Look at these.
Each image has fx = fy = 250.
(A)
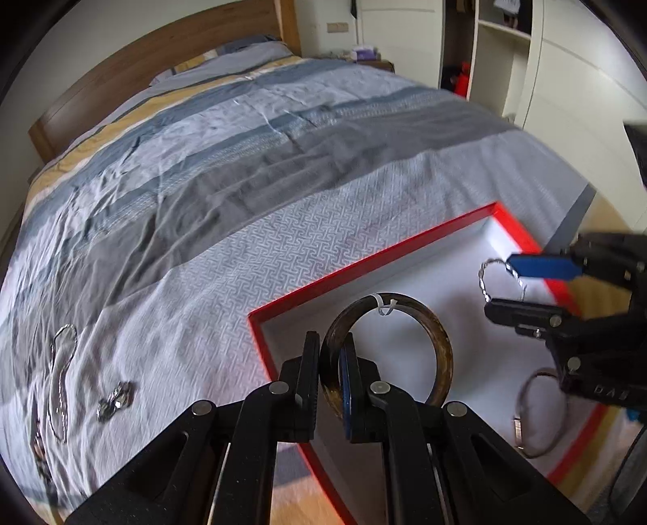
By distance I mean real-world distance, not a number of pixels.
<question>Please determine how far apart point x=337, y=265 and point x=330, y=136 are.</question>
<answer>approximately 22.4 centimetres</answer>
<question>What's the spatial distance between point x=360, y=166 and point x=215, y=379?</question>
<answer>approximately 25.0 centimetres</answer>
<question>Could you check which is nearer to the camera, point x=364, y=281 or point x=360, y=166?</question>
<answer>point x=364, y=281</answer>
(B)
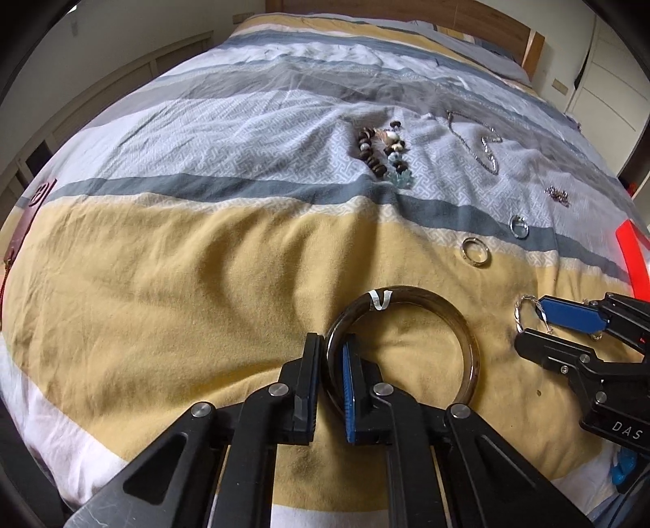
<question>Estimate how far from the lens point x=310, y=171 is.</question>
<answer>approximately 16.6 centimetres</answer>
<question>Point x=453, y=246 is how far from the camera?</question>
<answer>approximately 14.4 centimetres</answer>
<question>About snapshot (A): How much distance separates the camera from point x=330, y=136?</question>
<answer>approximately 31.3 centimetres</answer>
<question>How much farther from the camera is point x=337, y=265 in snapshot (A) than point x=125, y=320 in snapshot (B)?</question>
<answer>8.3 centimetres</answer>
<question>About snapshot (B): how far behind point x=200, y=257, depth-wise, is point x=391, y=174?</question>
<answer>approximately 4.2 centimetres</answer>
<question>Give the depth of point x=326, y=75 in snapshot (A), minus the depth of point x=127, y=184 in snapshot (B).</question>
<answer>42.4 centimetres</answer>
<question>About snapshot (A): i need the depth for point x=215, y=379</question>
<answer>approximately 15.1 centimetres</answer>
